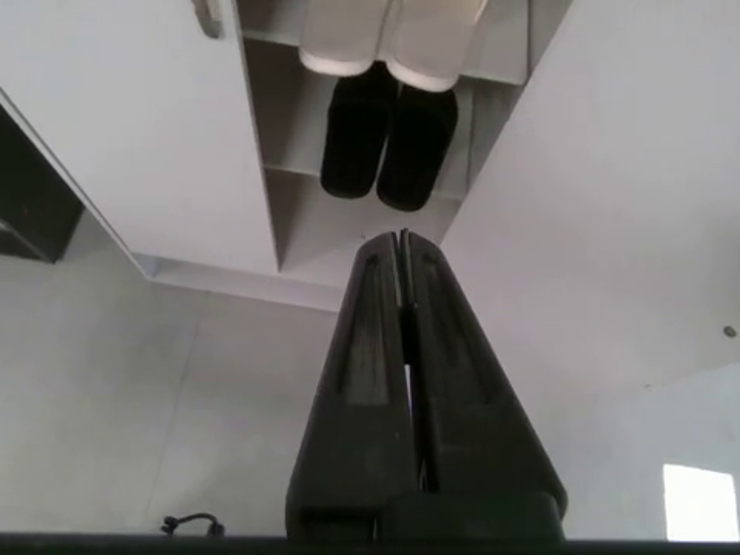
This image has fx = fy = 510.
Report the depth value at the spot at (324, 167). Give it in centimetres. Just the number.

67.6

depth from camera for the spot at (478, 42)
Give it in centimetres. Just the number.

46.7

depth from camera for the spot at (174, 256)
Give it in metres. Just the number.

0.866

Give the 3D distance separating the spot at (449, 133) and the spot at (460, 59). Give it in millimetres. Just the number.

211

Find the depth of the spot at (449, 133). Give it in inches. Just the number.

26.4

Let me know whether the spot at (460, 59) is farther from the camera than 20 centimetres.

Yes.

